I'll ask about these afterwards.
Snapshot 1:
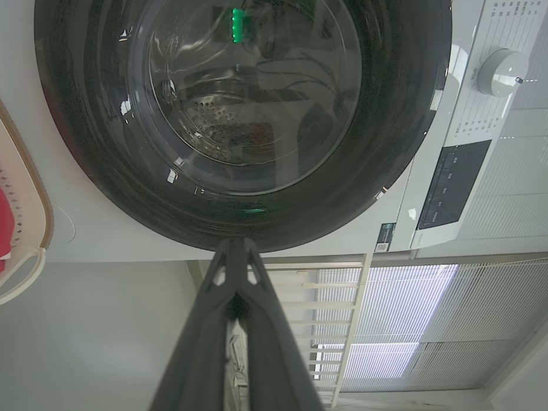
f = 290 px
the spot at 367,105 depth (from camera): 0.38 m
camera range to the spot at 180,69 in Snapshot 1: 0.39 m
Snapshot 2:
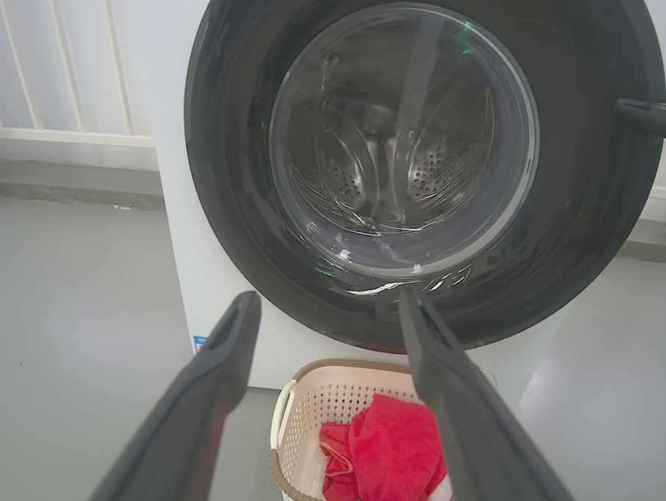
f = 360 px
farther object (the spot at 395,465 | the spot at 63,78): the spot at 63,78
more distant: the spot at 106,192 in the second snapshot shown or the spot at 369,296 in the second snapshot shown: the spot at 106,192 in the second snapshot shown
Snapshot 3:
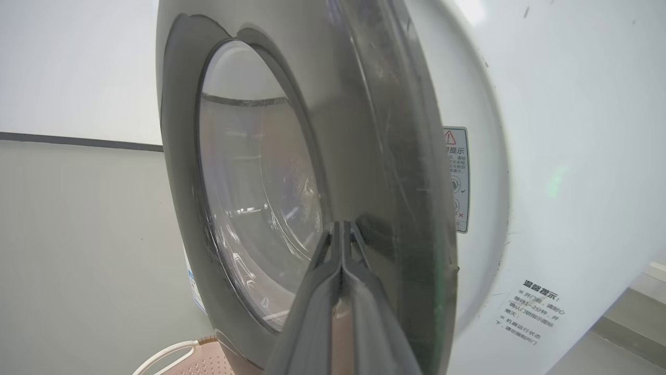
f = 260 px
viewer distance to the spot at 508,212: 0.16 m
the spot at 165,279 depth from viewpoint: 0.72 m
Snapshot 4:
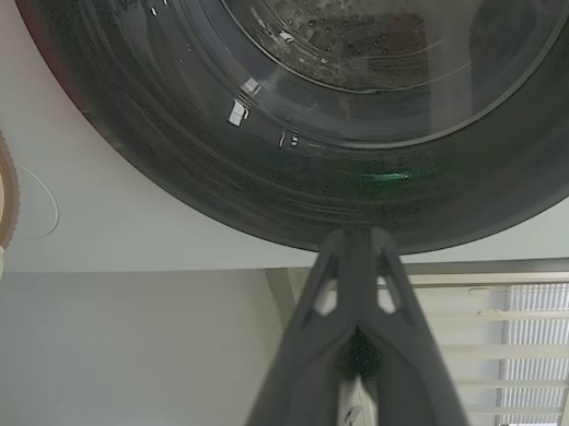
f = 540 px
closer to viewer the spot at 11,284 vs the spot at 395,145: the spot at 395,145
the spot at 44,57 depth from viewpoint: 0.41 m
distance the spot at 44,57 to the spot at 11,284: 0.35 m
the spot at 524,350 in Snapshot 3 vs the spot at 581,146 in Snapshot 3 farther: the spot at 524,350 in Snapshot 3
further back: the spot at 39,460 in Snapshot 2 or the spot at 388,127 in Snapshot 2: the spot at 39,460 in Snapshot 2
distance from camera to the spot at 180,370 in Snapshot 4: 1.11 m
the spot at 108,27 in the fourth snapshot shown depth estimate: 0.39 m
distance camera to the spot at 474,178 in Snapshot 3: 0.18 m
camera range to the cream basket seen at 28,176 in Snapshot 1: 0.37 m
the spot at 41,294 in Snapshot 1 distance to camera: 0.52 m
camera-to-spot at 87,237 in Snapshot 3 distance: 0.81 m
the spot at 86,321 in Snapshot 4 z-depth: 0.82 m
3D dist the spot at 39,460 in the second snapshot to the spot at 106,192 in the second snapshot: 1.06 m
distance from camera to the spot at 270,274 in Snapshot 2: 0.49 m
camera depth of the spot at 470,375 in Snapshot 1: 2.30 m
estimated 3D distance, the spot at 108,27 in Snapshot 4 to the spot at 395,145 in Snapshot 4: 0.23 m
